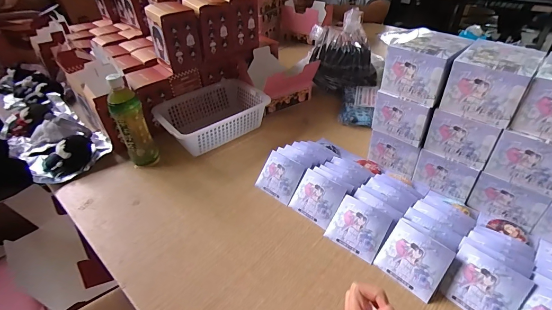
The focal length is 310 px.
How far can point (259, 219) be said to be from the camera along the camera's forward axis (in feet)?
1.96

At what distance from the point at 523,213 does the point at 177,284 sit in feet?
1.97

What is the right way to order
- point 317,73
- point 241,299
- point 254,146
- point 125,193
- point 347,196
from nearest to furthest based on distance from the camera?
point 241,299
point 347,196
point 125,193
point 254,146
point 317,73

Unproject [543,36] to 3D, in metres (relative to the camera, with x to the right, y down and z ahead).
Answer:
(1.492, -0.663, 1.723)

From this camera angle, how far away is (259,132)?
0.82 metres

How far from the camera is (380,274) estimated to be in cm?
49.8

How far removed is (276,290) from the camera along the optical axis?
1.590 feet

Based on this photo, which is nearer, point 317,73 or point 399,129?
point 399,129

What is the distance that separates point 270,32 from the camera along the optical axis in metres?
1.27

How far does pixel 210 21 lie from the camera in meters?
0.76

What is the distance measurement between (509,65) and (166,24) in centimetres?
68.1

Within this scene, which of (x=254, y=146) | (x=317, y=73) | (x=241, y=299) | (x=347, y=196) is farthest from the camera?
(x=317, y=73)

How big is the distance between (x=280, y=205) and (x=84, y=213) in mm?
398

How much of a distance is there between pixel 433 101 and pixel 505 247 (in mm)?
258

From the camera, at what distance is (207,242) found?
1.860 feet

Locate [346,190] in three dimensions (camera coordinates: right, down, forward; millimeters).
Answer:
(130, 65, 571)

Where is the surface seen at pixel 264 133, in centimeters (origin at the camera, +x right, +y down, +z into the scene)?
(-3.0, -5.7, 82.3)

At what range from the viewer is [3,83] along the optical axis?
998 millimetres

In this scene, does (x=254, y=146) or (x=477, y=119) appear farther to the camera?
(x=254, y=146)

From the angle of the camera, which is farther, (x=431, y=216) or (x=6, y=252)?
(x=6, y=252)

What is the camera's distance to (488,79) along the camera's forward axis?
0.47 meters

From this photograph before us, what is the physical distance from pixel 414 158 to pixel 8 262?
40.46 inches

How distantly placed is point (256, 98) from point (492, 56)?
20.17 inches
